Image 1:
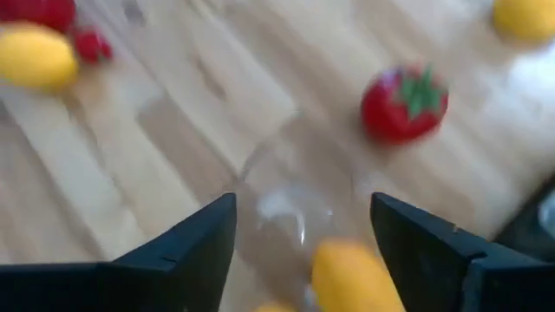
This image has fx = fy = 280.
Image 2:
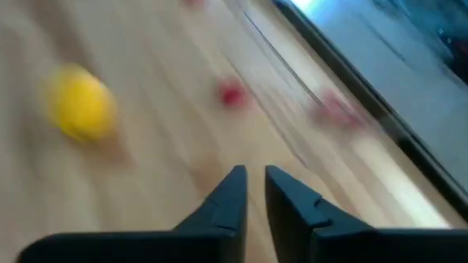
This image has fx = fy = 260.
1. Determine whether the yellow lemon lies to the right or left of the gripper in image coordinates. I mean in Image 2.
left
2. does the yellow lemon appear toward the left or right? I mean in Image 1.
left
